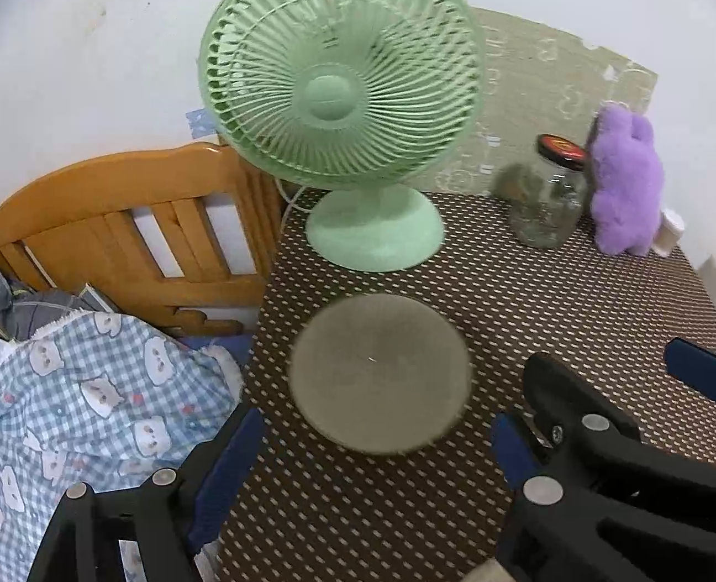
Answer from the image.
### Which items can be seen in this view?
Fan, jar, plush toy, round disc, table, wooden headboard, bedding

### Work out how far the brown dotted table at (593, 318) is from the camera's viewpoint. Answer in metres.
0.326

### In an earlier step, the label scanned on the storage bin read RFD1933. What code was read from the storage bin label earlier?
RFD1933

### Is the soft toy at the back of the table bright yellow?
No, it is purple.

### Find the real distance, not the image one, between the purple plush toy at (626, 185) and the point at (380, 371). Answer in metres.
0.418

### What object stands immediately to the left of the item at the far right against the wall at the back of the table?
A glass jar with a lid

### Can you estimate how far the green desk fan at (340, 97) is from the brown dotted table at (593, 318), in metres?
0.350

